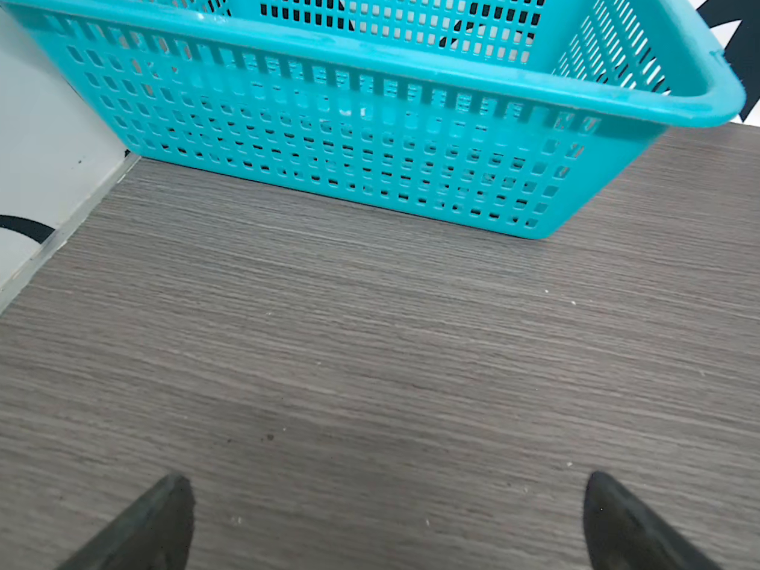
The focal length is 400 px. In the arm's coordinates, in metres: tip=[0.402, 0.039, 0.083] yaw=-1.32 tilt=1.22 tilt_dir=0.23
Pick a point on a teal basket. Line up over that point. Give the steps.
Teal basket: pixel (449, 74)
Where the gripper would land: (363, 563)
Error right in the image ≈ 0.025 m
Error up in the image ≈ 0.131 m
Image right, in the arm's axes = (cos(yaw), sin(yaw)) = (cos(-1.32), sin(-1.32)) = (0.248, -0.969)
Image up, in the arm's axes = (-sin(yaw), cos(yaw)) = (0.969, 0.248)
Move = error right × image right + error up × image up = 0.025 × (0.248, -0.969) + 0.131 × (0.969, 0.248) = (0.133, 0.008) m
Goal = tip + move = (0.402, 0.039) + (0.133, 0.008) = (0.535, 0.047) m
Distance to move = √(0.133² + 0.008²) = 0.133 m
Lined up to begin with (within 0.02 m)? 0.133 ≥ 0.02, so no
